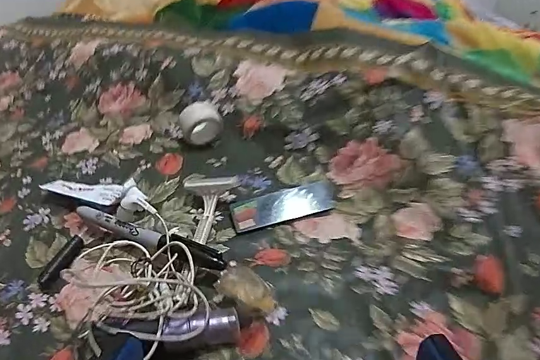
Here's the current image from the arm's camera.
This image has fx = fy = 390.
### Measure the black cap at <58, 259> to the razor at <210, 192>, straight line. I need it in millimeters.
127 mm

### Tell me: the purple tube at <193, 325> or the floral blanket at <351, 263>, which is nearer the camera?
the purple tube

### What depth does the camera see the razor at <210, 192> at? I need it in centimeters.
29 cm

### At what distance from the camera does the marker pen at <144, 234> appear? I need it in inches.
10 in

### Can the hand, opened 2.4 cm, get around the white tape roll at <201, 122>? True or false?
false

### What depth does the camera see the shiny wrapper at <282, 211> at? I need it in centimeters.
29 cm

